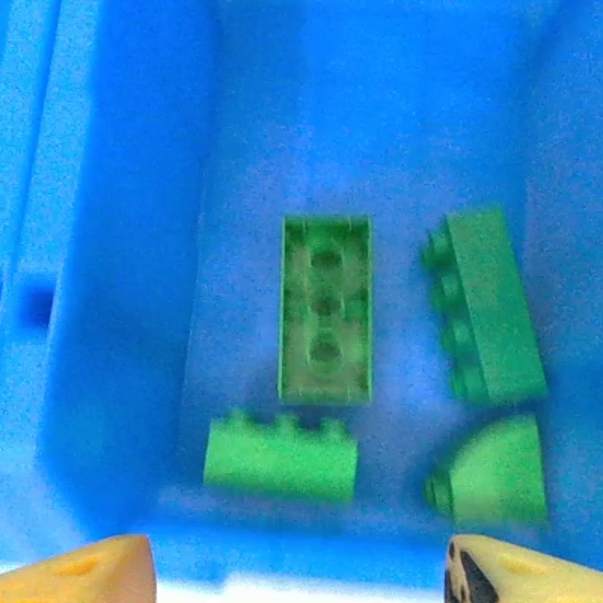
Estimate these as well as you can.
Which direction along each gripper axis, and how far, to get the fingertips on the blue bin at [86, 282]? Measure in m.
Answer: Left by 0.046 m; up by 0.028 m; forward by 0.054 m.
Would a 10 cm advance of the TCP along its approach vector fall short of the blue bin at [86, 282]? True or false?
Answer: False.
